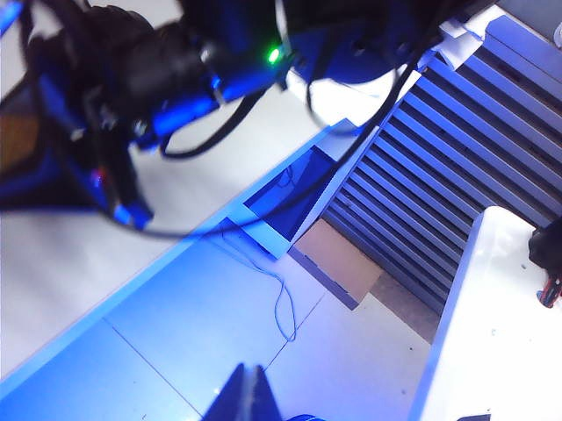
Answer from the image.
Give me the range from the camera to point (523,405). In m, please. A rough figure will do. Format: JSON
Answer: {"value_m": 0.33}
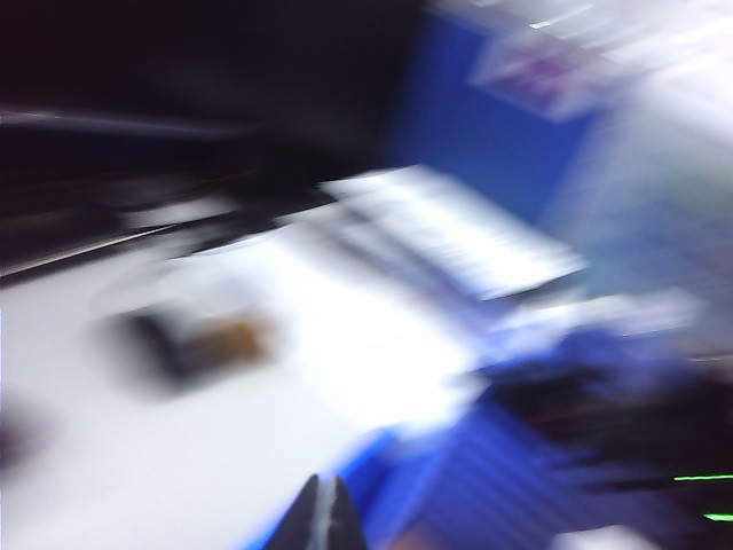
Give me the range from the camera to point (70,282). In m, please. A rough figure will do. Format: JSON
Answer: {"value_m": 0.55}
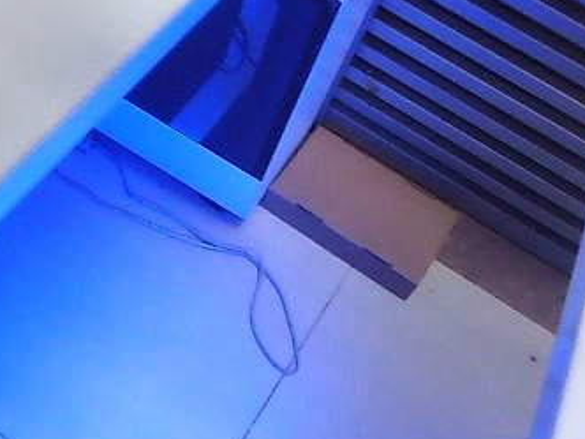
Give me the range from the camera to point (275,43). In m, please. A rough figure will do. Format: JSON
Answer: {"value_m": 0.93}
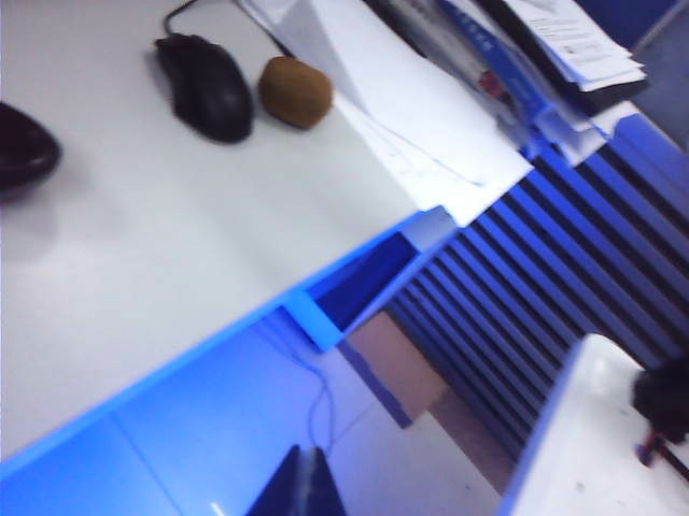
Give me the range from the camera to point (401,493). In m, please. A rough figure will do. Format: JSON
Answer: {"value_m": 1.07}
